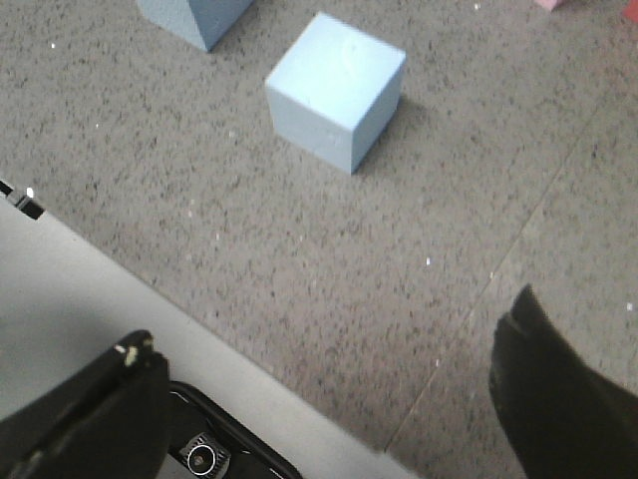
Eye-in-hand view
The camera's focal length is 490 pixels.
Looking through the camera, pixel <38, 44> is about 361 millimeters away.
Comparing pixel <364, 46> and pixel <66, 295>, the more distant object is pixel <66, 295>.
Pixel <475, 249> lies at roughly 301 millimeters from the camera.
